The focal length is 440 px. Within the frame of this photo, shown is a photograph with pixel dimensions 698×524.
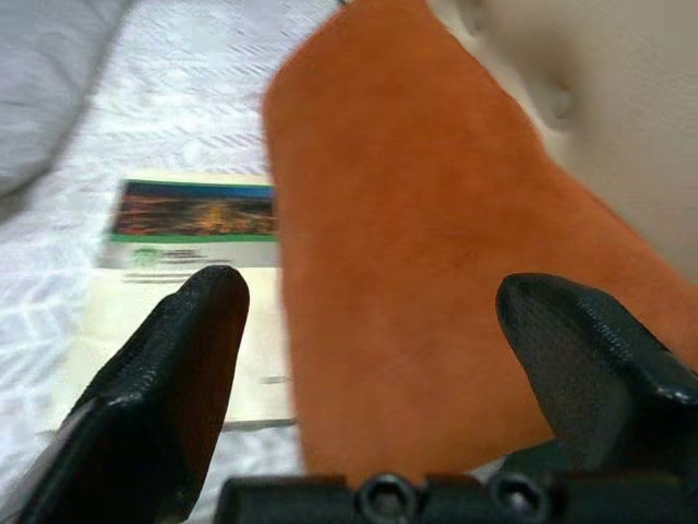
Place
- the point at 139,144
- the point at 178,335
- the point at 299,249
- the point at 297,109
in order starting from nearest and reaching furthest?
1. the point at 178,335
2. the point at 299,249
3. the point at 297,109
4. the point at 139,144

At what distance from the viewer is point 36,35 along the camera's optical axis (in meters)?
0.66

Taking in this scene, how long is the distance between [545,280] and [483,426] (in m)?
0.15

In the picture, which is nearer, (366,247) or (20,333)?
(366,247)

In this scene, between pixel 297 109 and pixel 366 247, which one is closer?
pixel 366 247

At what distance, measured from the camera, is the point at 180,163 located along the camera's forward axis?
1.692 feet

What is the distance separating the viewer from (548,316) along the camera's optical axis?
0.267 ft

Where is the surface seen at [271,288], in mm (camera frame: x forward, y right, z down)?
(402, -72, 28)

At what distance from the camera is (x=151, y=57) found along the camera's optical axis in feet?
2.31

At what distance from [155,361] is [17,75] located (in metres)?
0.71

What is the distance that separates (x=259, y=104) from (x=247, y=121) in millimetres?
51

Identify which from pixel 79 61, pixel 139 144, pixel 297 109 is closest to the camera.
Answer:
pixel 297 109

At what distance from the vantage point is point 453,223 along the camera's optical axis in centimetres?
26.1

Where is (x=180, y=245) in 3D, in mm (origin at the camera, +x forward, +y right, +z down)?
(425, -164, -12)

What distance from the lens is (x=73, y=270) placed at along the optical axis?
15.40 inches

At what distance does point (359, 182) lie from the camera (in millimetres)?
325

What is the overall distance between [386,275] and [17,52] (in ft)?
2.21

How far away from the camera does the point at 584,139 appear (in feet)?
0.98

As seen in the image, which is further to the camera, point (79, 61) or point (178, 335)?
point (79, 61)

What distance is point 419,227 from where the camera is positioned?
27.3 cm

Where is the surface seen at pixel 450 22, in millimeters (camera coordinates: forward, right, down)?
(480, 111, -259)

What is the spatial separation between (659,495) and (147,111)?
663 mm

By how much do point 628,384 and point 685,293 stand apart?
0.19 meters
